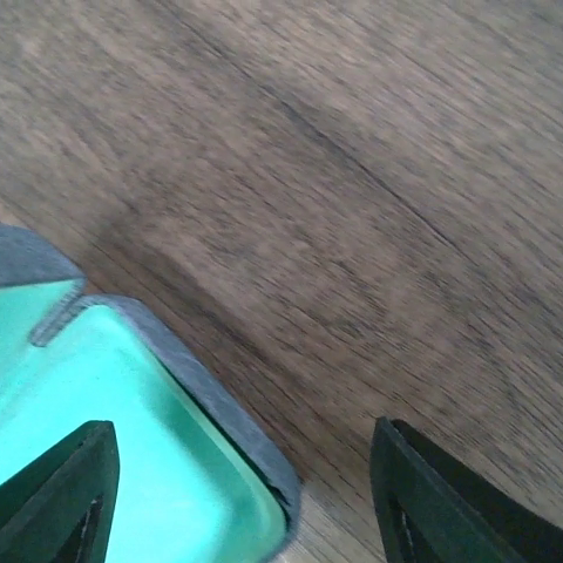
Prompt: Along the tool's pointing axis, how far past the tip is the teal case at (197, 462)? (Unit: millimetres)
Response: 8 mm

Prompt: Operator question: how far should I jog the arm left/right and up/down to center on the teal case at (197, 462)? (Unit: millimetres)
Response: Left 11 mm; down 13 mm

